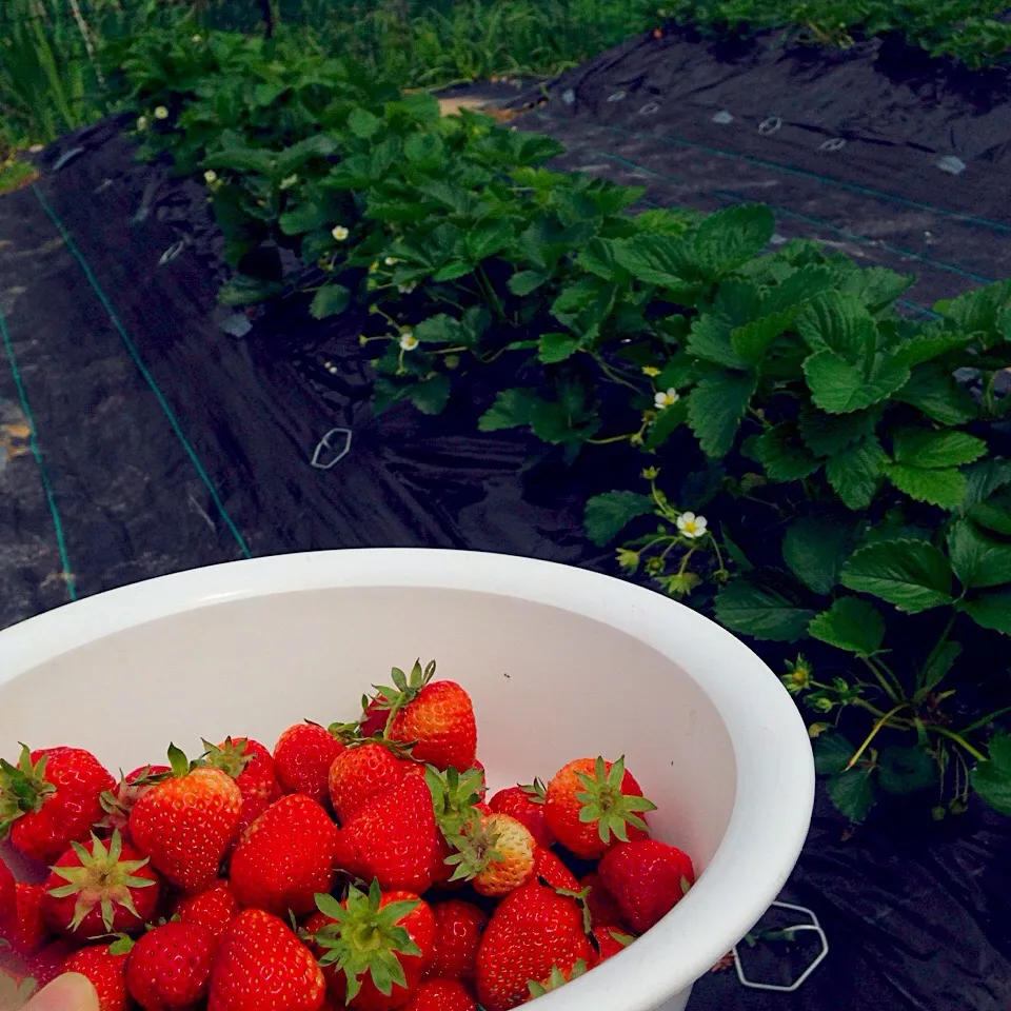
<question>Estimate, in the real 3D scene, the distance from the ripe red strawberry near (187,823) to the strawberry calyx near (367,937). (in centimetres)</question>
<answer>The Euclidean distance from the ripe red strawberry near (187,823) to the strawberry calyx near (367,937) measures 6.6 centimetres.</answer>
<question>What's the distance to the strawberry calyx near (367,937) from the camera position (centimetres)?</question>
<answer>In camera coordinates, the strawberry calyx near (367,937) has a depth of 48.6 centimetres.</answer>
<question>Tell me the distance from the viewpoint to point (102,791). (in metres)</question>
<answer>Point (102,791) sits 0.521 metres from the camera.</answer>
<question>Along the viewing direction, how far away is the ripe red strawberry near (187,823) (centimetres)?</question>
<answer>The estimated depth of the ripe red strawberry near (187,823) from the camera is 50.8 centimetres.</answer>
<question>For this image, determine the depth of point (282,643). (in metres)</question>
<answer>The distance between the lens and point (282,643) is 0.573 metres.</answer>
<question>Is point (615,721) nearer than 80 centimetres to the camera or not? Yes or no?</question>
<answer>Yes.</answer>
